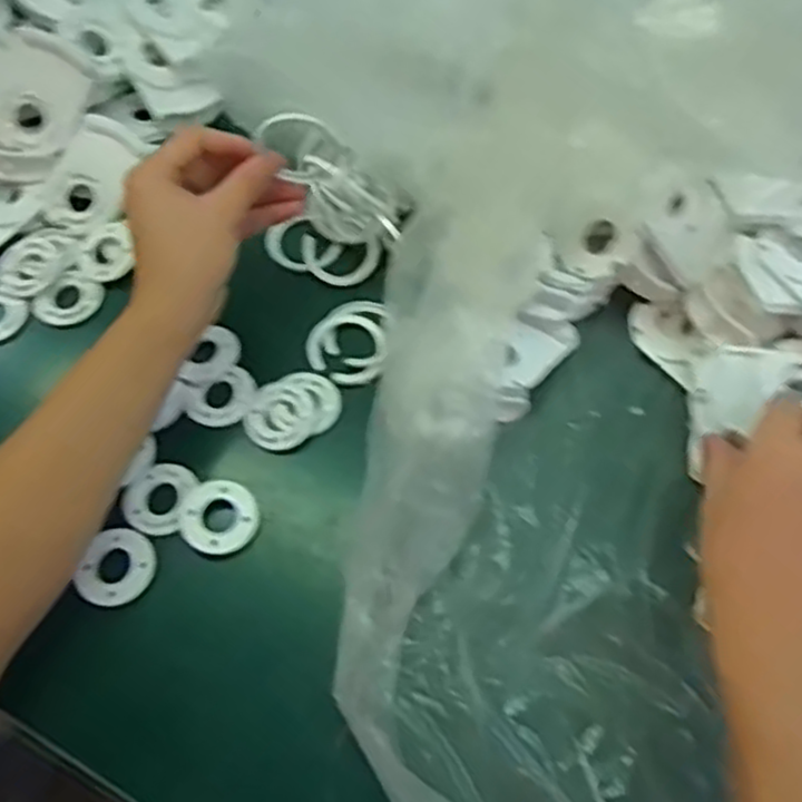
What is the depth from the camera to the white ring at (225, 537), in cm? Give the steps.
Edges: (178, 518), (260, 518)
Physical size across the line of sight ≈ 4.9 cm
Size in the image = 260 - 178 = 82 px
Focal length ≈ 810 px
Distance from the camera = focal length * physical size / size in the image = 810 * 4.9 / 82 = 48.4 cm
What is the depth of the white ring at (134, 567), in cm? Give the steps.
Edges: (76, 571), (155, 571)
Physical size across the line of sight ≈ 4.6 cm
Size in the image = 155 - 76 = 79 px
Distance from the camera = focal length * physical size / size in the image = 810 * 4.6 / 79 = 47.2 cm
